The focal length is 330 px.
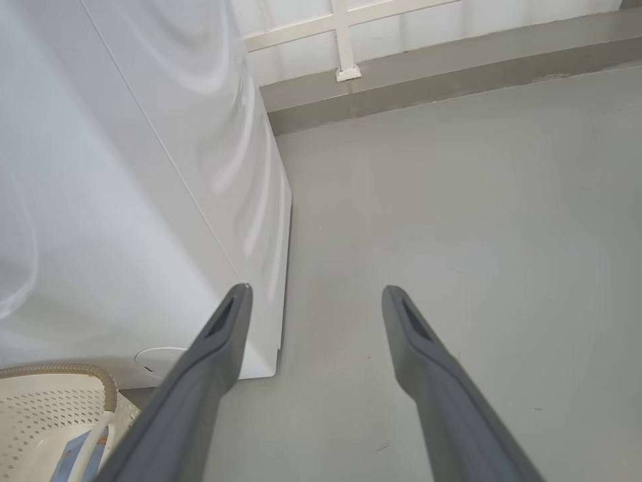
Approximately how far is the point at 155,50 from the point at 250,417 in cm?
39.7

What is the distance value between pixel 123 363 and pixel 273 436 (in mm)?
197

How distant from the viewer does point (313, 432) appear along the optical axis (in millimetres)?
368

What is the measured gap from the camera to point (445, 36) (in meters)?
0.967

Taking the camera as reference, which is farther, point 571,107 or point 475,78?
point 475,78

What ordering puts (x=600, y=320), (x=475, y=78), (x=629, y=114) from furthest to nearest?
(x=475, y=78)
(x=629, y=114)
(x=600, y=320)

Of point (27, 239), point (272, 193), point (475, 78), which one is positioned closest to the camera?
point (27, 239)

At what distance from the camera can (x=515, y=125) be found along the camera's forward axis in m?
0.709

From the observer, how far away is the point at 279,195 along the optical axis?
58.7 centimetres

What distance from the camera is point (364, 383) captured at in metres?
0.396

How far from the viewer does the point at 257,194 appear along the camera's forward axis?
45.7cm

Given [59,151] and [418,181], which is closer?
[59,151]

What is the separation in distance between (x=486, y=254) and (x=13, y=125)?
1.745 ft

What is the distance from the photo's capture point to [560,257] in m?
0.455

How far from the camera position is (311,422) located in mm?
377

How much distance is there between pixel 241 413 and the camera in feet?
1.323

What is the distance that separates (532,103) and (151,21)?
812 millimetres

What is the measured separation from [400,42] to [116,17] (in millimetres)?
973

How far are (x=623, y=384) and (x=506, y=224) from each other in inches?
10.07

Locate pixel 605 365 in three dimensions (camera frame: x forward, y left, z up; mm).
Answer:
(348, -302, -132)

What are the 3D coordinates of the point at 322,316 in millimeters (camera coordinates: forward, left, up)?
(478, -2, -111)

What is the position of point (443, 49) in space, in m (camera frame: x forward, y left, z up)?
(0.942, -0.353, 0.548)

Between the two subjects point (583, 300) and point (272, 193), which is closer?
point (583, 300)
